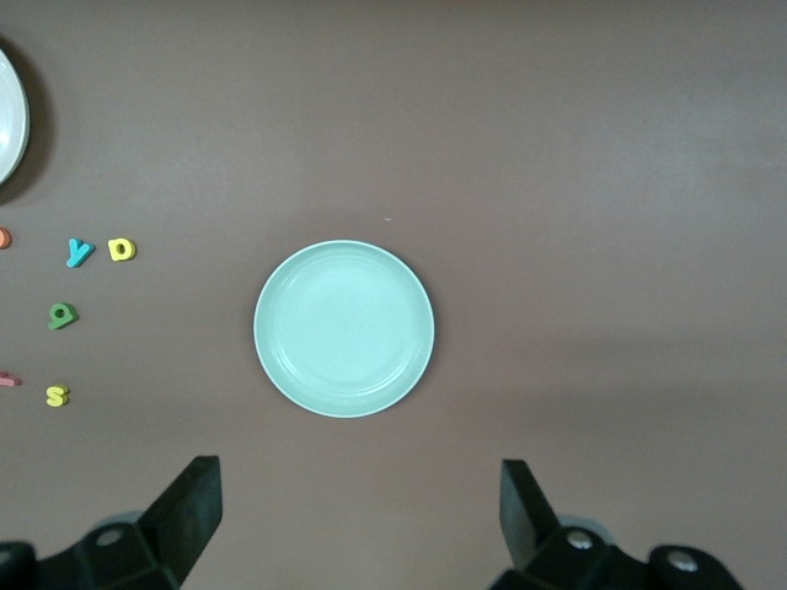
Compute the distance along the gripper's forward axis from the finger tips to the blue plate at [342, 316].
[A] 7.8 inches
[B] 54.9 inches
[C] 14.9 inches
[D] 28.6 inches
C

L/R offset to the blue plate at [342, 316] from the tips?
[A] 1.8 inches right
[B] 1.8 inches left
B

